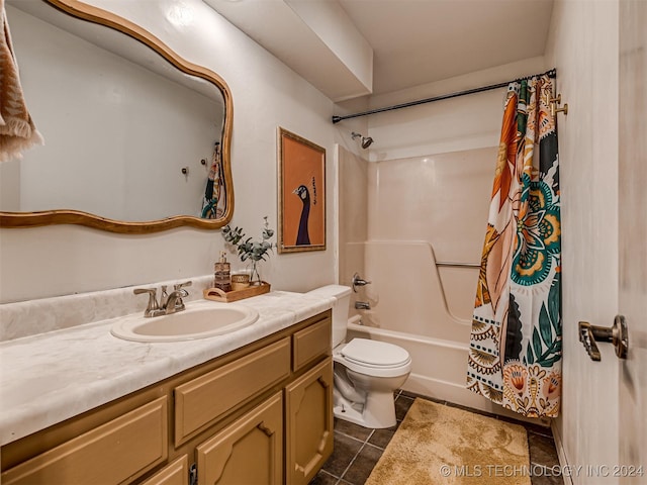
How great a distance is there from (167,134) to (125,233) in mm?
474

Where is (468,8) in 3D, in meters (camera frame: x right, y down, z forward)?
(0.88, -1.43, 1.88)

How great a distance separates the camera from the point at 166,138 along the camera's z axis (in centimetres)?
135

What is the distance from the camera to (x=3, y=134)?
60cm

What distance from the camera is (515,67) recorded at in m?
2.48

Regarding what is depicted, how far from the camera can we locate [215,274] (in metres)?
1.47

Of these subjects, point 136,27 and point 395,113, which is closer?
point 136,27

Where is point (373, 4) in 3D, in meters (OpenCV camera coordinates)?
(0.30, -1.43, 1.85)

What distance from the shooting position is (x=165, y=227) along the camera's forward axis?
1.32 m

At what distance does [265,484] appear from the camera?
43.8 inches

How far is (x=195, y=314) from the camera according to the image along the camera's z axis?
1.27 m

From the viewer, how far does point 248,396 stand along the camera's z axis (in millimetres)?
1023

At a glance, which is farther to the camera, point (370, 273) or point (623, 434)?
point (370, 273)

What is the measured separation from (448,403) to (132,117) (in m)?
2.51

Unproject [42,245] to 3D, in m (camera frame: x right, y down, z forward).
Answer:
(-0.89, 0.01, 0.98)

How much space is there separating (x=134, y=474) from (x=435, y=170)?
9.11 ft

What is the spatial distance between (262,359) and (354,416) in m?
1.20

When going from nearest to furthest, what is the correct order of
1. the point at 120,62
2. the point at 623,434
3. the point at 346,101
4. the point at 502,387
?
the point at 623,434
the point at 120,62
the point at 502,387
the point at 346,101

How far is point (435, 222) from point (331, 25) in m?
1.75

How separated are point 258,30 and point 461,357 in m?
2.46

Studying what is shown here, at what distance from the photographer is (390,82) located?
2.80m

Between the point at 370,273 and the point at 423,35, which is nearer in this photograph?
the point at 423,35

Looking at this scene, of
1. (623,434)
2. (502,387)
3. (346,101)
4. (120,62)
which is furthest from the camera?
(346,101)
